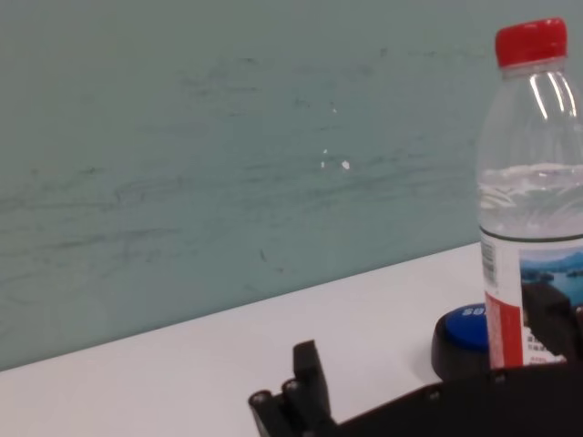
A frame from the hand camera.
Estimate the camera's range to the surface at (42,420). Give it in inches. ~16.1 inches
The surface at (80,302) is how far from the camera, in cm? ~51.3 centimeters
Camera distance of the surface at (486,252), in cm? ~28.7 centimeters
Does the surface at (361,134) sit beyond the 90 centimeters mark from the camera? No
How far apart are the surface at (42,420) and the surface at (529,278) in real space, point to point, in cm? ~35.4 centimeters
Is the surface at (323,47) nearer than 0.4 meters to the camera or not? No
